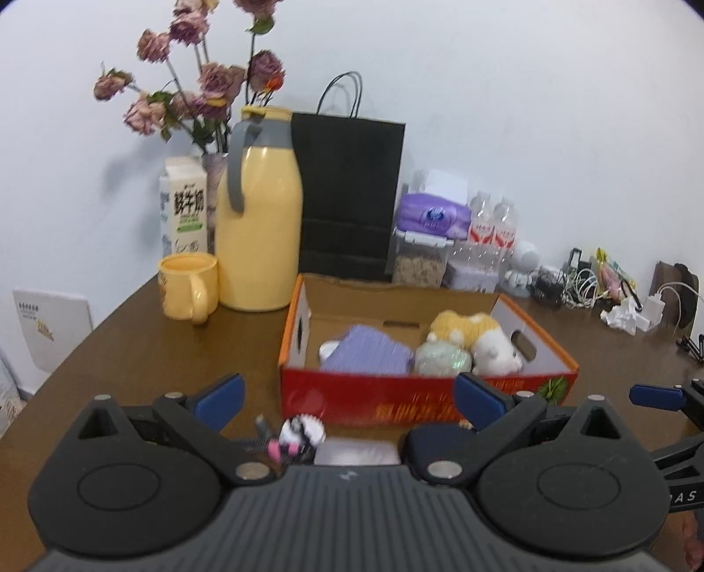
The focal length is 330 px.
Q: In three-dimensional space, how far apart are the black paper bag seen at (348,198) and the yellow jug seen at (260,220) in m? No need to be exact.
A: Around 0.20 m
Q: Can you estimate how far the red cardboard box seen at (396,401) is from the purple cloth seen at (370,357) in m? No need to be exact.
A: Around 0.11 m
Q: Taking 0.3 m as the threshold, is the milk carton seen at (183,211) beyond it from the camera?
A: Yep
Q: How far away from the viewer does the red cardboard box seen at (396,401) sit in m? No need to be exact.
A: Around 0.29 m
Q: So which is further, the yellow mug seen at (189,286) or the black paper bag seen at (348,198)?
A: The black paper bag
Q: So is the yellow jug seen at (260,220) further from the camera than 0.9 m, would you say?
A: Nope
Q: What's the z-distance of the yellow-and-white plush toy seen at (480,339) from the camera in m? No need to be exact.
A: Around 0.40 m
